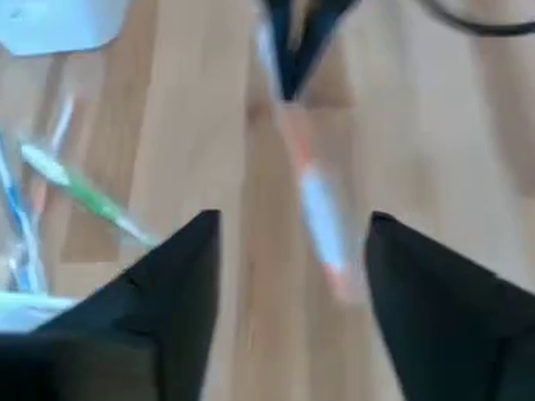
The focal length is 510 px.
Which way, and how far, should the hand shift sideways to be centered on the toothbrush at pixel (x=64, y=177)? Answer in metres. Use a full sentence. Laterally, the toothbrush at pixel (x=64, y=177) lies away from the gripper tips by 0.152 m to the left.
How much approach distance remains between the fingertips and the toothbrush at pixel (x=64, y=177)? Answer in metres. Use a full sentence. The along-axis distance from the fingertips to the toothbrush at pixel (x=64, y=177) works out to 0.260 m.
